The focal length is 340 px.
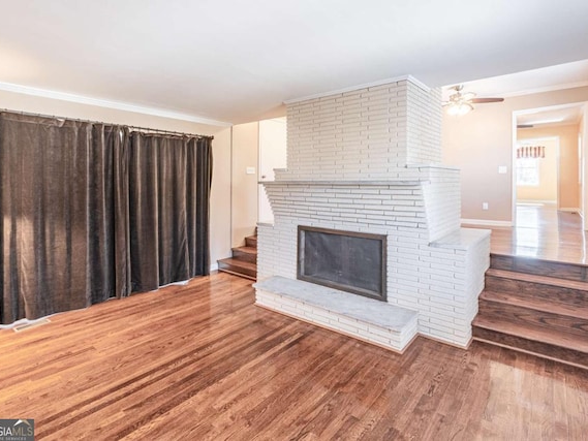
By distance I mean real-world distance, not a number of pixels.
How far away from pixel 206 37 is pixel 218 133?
2.94m

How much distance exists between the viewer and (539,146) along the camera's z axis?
10.9 meters

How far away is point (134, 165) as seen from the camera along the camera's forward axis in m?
4.16

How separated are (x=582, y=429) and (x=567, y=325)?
3.59 ft

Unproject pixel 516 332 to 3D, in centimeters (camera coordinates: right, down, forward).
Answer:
(187, 94, 281)

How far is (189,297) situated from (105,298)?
0.95 m

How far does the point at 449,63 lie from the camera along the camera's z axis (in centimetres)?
273

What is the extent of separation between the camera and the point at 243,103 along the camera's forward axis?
4.02 meters

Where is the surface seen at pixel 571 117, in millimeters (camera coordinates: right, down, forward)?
(6274, -2330, 7523)

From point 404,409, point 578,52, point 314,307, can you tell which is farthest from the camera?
point 314,307

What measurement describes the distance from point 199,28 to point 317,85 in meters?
1.44

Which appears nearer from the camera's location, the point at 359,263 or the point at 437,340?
the point at 437,340

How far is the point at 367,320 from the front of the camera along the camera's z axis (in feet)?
9.75

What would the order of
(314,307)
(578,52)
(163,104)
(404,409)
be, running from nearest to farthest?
(404,409) < (578,52) < (314,307) < (163,104)

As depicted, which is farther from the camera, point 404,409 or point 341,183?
point 341,183

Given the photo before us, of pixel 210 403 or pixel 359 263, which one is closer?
pixel 210 403

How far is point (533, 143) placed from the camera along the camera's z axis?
430 inches

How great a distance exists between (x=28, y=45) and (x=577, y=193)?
10.9 metres

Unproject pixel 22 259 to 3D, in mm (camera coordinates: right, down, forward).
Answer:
(-2708, 392, 3399)

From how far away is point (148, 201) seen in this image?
4.33 m

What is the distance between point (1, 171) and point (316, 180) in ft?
10.0

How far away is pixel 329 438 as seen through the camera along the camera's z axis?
1857mm

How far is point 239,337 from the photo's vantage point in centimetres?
310
